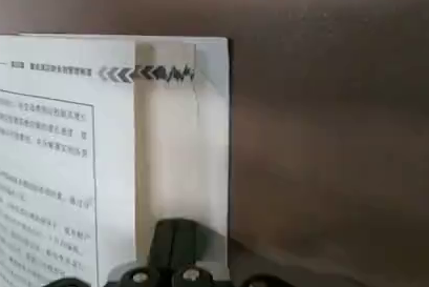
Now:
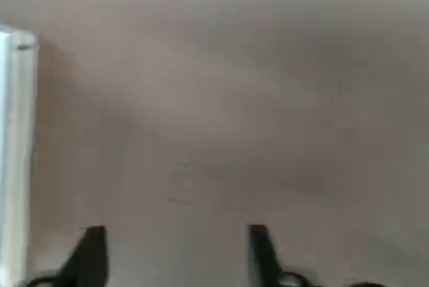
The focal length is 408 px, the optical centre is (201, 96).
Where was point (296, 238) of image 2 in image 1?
out of view
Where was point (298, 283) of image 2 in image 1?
on the gripper
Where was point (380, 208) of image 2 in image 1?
out of view
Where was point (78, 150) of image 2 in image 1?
out of view
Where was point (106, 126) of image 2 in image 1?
out of view
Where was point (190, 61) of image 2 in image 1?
out of view
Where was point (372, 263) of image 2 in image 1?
out of view
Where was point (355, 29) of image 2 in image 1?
out of view
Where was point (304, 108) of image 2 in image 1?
out of view
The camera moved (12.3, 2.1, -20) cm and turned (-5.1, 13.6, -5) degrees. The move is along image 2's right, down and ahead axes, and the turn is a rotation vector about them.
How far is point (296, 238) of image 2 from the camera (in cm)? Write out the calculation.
In image 1: out of view, so can't triangulate
Estimated depth ~ 23.2 cm
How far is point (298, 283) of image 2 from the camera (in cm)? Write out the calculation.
In image 1: it moves with the camera, so can't triangulate
Estimated depth ~ 10.3 cm
